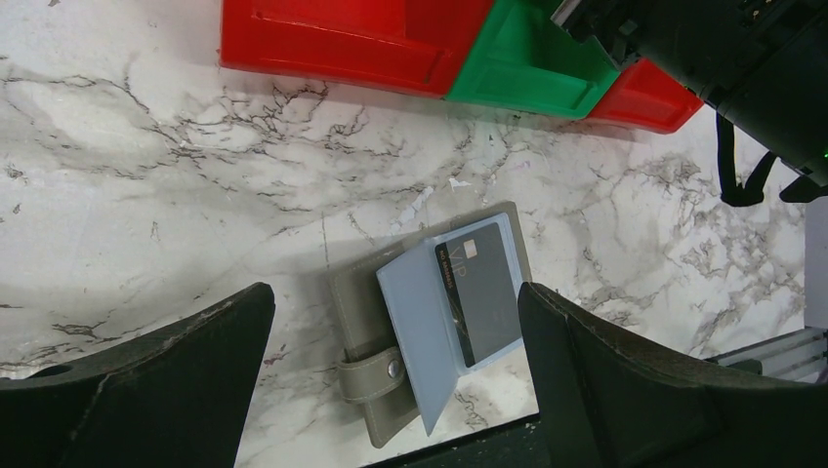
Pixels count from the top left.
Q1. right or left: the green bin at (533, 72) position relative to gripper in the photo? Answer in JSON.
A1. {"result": "right"}

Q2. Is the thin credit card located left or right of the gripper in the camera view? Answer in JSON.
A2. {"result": "right"}

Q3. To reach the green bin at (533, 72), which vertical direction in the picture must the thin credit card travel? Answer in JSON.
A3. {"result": "up"}

